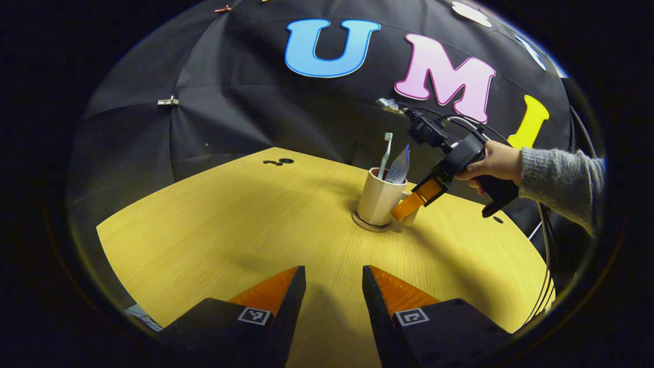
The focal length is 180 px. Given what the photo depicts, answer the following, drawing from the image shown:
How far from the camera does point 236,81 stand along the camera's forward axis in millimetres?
551

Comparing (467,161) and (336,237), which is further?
(336,237)

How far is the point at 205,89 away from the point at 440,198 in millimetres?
1027

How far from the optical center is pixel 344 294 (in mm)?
190

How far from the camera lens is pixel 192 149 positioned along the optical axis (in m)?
0.567

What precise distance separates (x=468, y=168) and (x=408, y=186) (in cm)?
40.9

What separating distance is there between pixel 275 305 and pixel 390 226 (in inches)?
12.70

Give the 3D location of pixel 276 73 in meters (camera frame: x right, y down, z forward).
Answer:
(-0.192, -0.460, 0.528)

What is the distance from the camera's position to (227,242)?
0.235 meters

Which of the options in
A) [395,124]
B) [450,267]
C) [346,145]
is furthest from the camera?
[346,145]

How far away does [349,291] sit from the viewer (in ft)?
0.638

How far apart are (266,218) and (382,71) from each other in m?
0.578

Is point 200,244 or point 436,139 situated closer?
point 200,244

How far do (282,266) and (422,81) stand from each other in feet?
2.160

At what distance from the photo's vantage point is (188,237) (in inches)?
8.43

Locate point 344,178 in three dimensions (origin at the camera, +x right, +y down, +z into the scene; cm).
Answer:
(5.6, -1.8, 56.8)

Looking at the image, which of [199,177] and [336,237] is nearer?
[336,237]

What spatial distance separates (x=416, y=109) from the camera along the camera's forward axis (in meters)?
0.491

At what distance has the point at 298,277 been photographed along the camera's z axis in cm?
12.4

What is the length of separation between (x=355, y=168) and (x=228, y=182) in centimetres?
45.3

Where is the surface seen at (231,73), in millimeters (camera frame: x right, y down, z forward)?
(-400, -515, 528)

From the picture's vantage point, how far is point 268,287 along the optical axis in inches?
4.04

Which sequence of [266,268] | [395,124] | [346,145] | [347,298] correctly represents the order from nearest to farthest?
[347,298] < [266,268] < [395,124] < [346,145]
